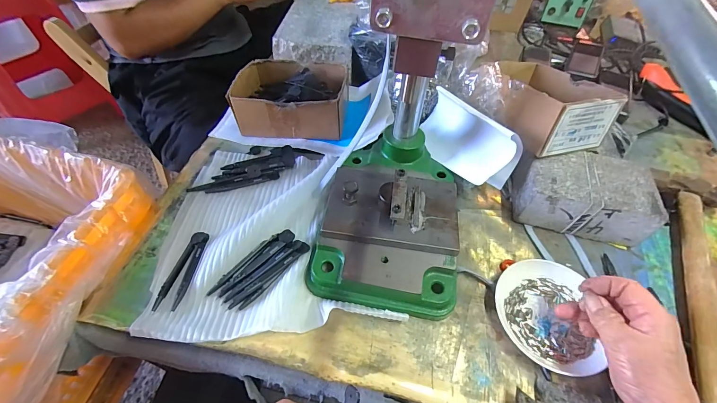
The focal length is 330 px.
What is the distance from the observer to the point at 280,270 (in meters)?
0.362

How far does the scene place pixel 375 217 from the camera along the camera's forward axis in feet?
1.221

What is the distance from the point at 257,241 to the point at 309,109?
0.194m

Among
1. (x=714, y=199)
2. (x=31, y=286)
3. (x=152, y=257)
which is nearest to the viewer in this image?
(x=31, y=286)

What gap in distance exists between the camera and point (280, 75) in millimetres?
545

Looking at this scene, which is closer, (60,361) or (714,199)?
(60,361)

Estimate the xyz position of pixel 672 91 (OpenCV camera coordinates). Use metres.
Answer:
(0.554, -0.195, 0.582)

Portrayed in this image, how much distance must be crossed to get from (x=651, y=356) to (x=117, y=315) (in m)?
0.477

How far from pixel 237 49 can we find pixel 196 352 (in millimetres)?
675

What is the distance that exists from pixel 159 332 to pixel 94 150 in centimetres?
111.6

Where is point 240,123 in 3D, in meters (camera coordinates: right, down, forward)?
(-0.175, -0.116, 0.489)

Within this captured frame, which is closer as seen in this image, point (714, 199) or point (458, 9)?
point (458, 9)

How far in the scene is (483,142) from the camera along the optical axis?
0.433m

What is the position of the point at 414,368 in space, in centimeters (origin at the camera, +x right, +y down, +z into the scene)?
(5.4, 16.2, 32.0)

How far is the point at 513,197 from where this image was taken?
0.461m

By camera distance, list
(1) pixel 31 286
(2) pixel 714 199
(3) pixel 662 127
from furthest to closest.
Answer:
(3) pixel 662 127, (2) pixel 714 199, (1) pixel 31 286

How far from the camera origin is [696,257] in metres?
0.389

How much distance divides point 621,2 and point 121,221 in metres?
1.101

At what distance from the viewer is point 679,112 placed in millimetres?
586

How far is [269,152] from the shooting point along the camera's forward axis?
49.7 cm

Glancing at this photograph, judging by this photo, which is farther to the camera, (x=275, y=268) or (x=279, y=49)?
(x=279, y=49)

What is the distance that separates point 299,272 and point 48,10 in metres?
1.171

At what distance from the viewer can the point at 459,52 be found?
1.525 ft
